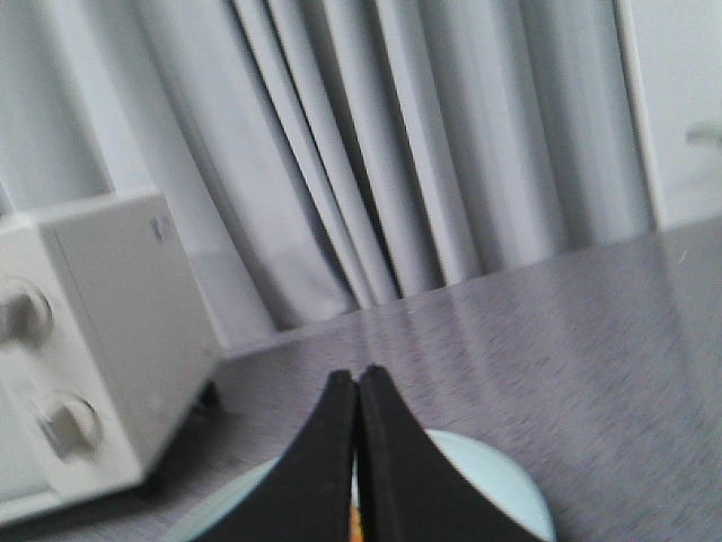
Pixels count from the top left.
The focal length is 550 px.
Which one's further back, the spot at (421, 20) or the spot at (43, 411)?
The spot at (421, 20).
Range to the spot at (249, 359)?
624 millimetres.
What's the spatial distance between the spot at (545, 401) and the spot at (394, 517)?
324 millimetres.
